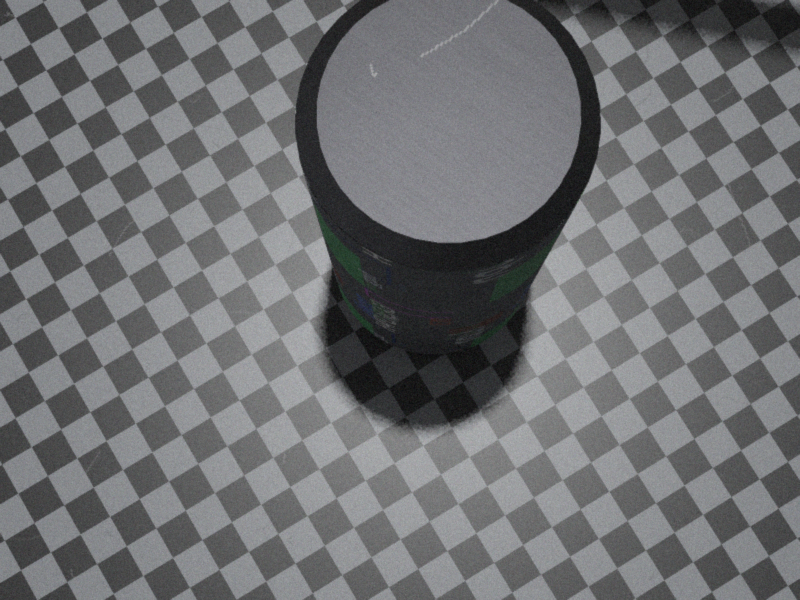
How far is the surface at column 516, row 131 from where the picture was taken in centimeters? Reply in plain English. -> Roughly 22.6 cm from the viewpoint.
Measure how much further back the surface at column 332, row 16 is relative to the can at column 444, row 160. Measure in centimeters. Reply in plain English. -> 14.4 cm behind.
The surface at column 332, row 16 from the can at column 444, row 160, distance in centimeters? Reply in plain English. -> 15.7 cm or so.
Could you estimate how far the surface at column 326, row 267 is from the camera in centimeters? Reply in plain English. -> It's 35.8 cm away.
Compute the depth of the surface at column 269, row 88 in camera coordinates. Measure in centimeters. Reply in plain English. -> Roughly 36.6 cm.
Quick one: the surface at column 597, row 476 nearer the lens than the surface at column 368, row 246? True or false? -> False.
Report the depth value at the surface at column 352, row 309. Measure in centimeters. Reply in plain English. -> I'd estimate 34.1 cm.
